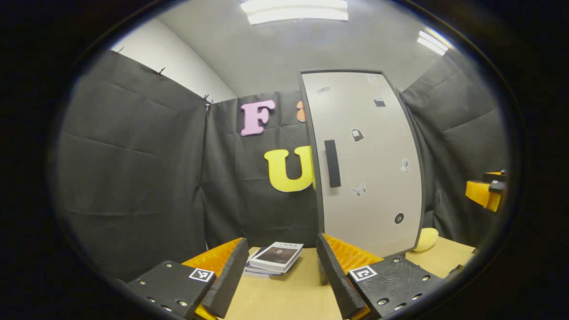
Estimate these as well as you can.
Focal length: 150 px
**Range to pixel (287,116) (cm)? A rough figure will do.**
118 cm from the camera.

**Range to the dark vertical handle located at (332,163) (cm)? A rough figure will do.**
41 cm from the camera.

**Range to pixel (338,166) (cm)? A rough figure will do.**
42 cm from the camera.

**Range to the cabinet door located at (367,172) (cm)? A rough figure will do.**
40 cm from the camera.

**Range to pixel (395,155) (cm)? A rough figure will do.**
38 cm from the camera.

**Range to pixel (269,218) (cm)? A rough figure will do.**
95 cm from the camera.

